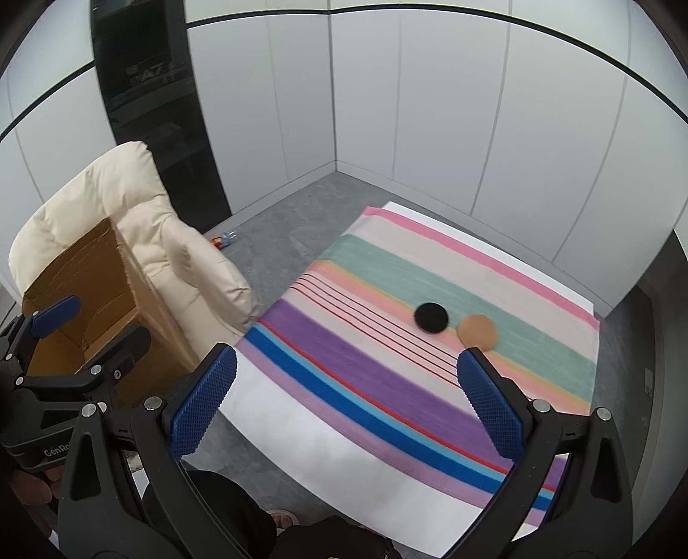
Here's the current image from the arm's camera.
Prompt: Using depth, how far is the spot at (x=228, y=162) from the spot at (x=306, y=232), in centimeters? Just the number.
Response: 50.7

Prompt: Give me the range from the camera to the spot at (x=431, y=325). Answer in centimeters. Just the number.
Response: 38.1

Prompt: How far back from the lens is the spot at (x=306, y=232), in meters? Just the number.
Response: 1.246

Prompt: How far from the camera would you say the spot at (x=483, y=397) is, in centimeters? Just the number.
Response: 8.0

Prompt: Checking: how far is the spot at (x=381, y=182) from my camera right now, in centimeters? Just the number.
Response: 144.9

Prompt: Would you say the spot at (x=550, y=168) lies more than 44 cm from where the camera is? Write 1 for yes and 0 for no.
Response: 1

